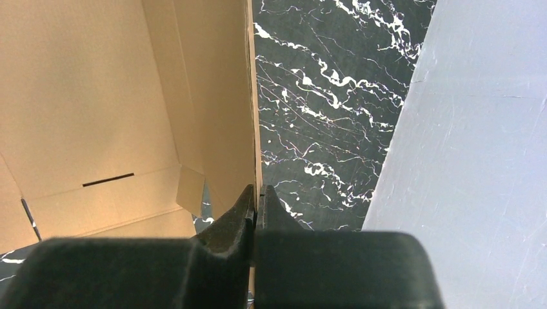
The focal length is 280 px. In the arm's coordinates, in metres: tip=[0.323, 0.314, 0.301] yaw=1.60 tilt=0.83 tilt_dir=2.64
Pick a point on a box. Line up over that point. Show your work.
Box: pixel (129, 112)
Spot straight below the gripper: (172, 141)
Error right in the picture ~ -0.046 m
Error up in the picture ~ 0.038 m
Picture right, in the arm's axes = (cos(yaw), sin(yaw)) = (cos(1.60), sin(1.60)) = (-0.029, 1.000)
Picture up, in the arm's axes = (-sin(yaw), cos(yaw)) = (-1.000, -0.029)
Move = error right * picture right + error up * picture up = -0.046 * (-0.029, 1.000) + 0.038 * (-1.000, -0.029) = (-0.037, -0.047) m
Goal = tip + move = (0.323, 0.314) + (-0.037, -0.047) = (0.286, 0.267) m
Length of the move = sqrt((-0.037)**2 + (-0.047)**2) = 0.060 m
Lined up before moving (within 0.02 m)? 0.060 >= 0.02, so no
